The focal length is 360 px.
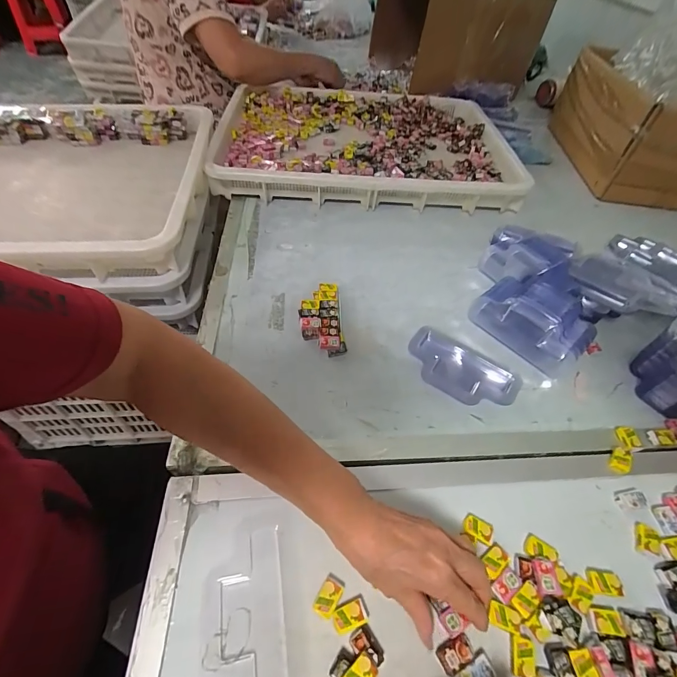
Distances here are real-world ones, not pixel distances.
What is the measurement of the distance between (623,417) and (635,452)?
4.8cm

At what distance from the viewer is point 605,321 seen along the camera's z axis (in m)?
0.548

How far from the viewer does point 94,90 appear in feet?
4.176

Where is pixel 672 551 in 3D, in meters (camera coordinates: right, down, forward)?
(0.319, 0.203, 0.342)

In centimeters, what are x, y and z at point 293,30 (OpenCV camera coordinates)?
(-18.1, -125.0, 145.4)

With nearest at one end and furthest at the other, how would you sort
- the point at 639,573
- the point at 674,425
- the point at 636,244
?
the point at 639,573 → the point at 674,425 → the point at 636,244

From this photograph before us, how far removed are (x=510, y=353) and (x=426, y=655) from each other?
1.146ft

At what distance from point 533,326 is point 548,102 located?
1123 millimetres

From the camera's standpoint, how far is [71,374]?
231 mm

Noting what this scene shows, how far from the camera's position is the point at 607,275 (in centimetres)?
52.2

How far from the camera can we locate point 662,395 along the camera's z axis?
0.446m

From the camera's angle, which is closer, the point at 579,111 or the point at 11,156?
the point at 11,156

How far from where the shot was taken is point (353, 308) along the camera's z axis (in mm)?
540

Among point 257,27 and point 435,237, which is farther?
point 257,27

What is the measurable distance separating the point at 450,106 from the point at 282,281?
767 millimetres

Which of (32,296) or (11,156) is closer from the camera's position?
(32,296)

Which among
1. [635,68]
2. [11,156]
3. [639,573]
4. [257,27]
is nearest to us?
[639,573]

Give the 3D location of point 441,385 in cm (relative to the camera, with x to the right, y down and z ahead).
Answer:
(12.8, 5.8, 44.6)

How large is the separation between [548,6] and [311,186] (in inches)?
37.88

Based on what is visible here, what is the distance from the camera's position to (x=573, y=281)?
53.2cm

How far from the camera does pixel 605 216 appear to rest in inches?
29.97

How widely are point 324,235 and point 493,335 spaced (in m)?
0.335

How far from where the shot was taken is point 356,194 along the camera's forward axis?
69.8 cm
